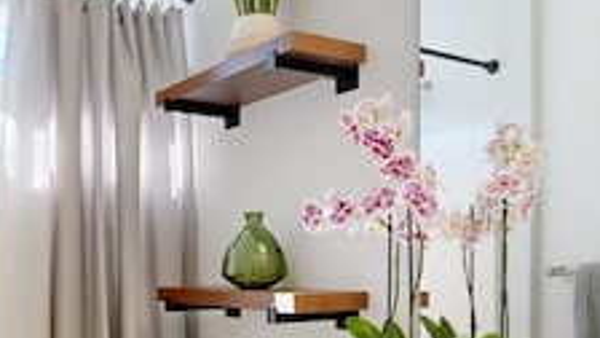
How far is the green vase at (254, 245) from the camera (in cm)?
160.5
